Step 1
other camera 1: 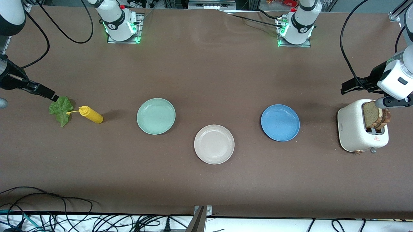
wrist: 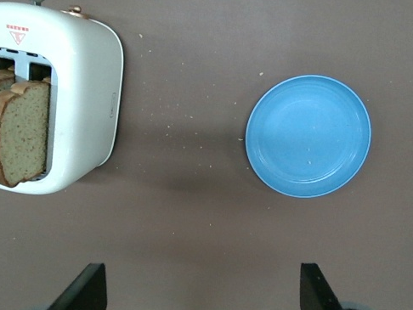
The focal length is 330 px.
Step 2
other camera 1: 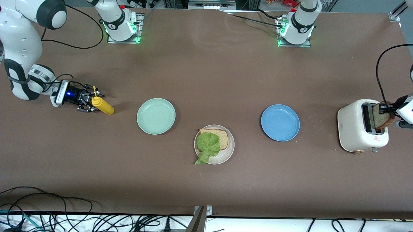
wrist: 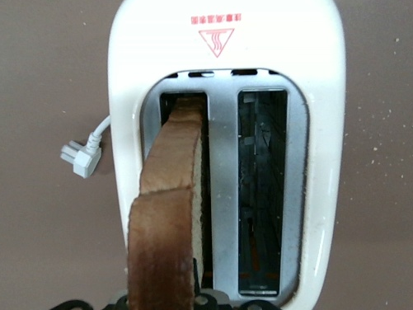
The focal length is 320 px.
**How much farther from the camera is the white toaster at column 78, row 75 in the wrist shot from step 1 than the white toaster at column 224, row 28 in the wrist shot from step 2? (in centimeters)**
22.6 cm

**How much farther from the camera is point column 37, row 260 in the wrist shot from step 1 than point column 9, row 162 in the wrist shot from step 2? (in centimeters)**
26.6 cm

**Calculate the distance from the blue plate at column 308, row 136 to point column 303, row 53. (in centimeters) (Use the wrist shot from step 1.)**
13.1 cm

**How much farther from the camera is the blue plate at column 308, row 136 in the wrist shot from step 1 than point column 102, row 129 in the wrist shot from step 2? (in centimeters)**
20.1 cm

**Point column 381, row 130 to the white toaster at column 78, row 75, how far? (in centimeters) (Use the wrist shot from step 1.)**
45.8 cm

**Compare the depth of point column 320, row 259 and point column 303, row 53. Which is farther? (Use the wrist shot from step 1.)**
point column 320, row 259

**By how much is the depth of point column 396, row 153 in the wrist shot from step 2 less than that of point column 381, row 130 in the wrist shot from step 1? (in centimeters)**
19.3 cm

